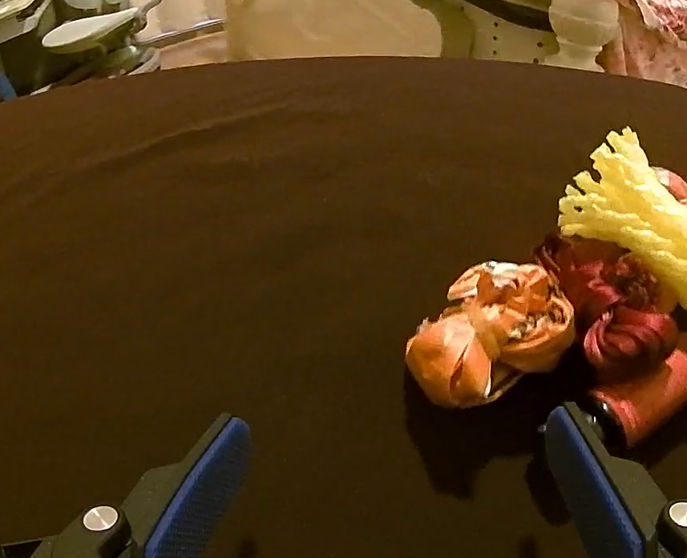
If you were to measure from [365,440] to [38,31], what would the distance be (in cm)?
270.4

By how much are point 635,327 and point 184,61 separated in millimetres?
2550

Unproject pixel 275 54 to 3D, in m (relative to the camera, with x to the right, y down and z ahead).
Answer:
(-0.258, -0.801, 1.625)

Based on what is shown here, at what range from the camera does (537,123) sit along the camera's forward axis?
0.933 ft

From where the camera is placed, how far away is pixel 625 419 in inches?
4.66

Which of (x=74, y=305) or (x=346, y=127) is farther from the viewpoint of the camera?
(x=346, y=127)

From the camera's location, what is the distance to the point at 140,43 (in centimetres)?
227.7

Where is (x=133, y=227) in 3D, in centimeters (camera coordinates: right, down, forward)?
(-10.6, -2.6, 23.1)

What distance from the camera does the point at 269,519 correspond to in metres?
0.128

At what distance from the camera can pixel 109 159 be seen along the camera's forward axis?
286 millimetres

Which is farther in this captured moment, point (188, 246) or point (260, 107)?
point (260, 107)

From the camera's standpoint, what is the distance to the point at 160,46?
236.2cm

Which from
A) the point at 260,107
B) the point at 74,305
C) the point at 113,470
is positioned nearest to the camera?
the point at 113,470

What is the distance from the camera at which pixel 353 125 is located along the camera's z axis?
0.289 meters

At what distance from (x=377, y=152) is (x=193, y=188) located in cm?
10.1

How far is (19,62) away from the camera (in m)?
1.953

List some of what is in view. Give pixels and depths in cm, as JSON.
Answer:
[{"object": "red bottle", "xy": [654, 398], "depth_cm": 12.2}]

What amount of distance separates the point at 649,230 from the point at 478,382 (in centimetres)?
7.7
